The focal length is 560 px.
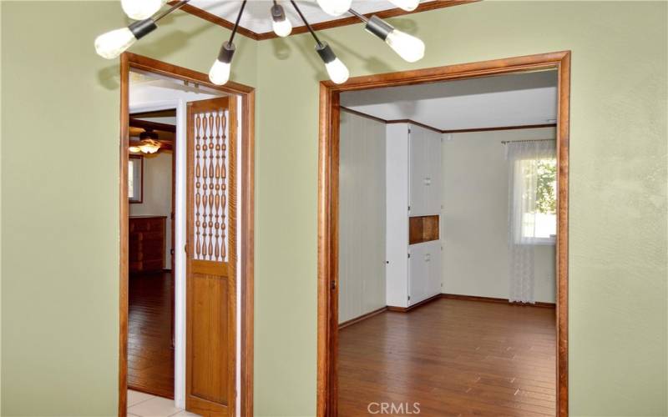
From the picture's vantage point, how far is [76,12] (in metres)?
2.36

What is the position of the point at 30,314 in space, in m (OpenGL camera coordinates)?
(-1.21, -0.42, -2.21)

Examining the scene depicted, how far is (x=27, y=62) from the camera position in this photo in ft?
7.15

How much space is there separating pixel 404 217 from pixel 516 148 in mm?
1938

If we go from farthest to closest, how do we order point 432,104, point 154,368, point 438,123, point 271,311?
point 438,123, point 432,104, point 154,368, point 271,311

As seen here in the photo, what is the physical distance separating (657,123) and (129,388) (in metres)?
3.92

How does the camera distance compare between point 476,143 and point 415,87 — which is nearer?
point 415,87

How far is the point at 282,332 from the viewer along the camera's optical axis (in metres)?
3.36

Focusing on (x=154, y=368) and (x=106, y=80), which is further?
(x=154, y=368)

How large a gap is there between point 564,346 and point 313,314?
4.50ft

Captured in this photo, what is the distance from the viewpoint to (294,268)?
3312 millimetres

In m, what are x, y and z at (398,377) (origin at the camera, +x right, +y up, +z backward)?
(0.52, -1.37, -4.51)

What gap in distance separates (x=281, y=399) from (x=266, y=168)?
4.61ft

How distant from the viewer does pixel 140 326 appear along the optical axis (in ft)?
20.3

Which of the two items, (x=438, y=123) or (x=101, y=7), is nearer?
(x=101, y=7)

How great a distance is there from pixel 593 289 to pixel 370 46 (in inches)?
66.4

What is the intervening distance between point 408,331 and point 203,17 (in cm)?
414

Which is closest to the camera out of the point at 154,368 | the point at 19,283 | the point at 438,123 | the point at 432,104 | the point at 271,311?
the point at 19,283

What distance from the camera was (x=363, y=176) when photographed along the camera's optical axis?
6.56 meters

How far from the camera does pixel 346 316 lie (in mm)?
6180

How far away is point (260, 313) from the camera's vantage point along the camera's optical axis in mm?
3432

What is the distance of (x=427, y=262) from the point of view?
24.9 ft

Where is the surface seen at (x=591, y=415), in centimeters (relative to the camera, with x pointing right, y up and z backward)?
(116, -94, -251)
